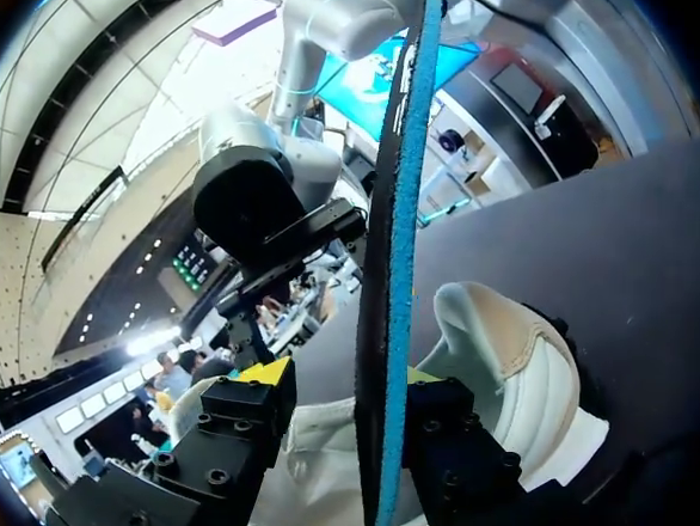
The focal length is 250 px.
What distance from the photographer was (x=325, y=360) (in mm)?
589

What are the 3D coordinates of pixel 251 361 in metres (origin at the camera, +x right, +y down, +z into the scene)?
(-0.069, 0.070, 0.159)

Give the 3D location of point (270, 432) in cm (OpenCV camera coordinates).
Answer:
(-2.4, 5.4, 6.4)

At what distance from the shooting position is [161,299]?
5.17 m

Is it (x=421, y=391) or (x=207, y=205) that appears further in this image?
(x=207, y=205)

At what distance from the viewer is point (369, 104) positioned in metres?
1.23

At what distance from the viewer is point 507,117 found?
134.9 cm

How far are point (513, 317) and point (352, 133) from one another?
5.64m

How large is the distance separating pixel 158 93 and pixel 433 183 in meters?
5.60

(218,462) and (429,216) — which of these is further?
(429,216)

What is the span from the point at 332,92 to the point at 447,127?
2.38m

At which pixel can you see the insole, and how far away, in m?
[394,270], 0.061 m

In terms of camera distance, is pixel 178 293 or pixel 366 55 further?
pixel 178 293

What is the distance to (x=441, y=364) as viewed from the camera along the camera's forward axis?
0.12 m

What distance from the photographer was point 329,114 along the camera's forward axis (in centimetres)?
466.5

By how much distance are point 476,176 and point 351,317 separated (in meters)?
1.68

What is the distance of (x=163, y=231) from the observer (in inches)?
189.27

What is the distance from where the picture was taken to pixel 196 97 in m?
3.71
